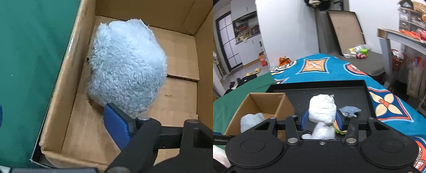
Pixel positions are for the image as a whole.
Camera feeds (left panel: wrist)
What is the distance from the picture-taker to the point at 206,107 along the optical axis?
0.750 ft

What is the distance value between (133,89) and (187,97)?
4.22 inches

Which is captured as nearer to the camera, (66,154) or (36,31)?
(66,154)

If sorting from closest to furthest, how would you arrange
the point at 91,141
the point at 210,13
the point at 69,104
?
the point at 69,104 → the point at 91,141 → the point at 210,13

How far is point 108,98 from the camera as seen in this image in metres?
0.186

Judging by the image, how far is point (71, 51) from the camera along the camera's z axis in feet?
0.514

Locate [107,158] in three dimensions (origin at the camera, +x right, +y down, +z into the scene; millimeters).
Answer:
(3, 71, 216)

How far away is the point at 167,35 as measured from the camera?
281 mm

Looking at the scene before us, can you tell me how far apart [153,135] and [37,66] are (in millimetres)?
211

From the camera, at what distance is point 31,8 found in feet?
0.994

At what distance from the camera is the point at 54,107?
139 mm

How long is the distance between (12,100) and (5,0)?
168mm

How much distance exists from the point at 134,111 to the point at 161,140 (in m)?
0.093

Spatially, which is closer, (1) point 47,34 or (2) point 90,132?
(2) point 90,132

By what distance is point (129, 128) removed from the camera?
0.105 meters

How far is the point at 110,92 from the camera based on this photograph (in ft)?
0.601

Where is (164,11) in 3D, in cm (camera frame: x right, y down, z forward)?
(7.4, -8.8, 25.8)
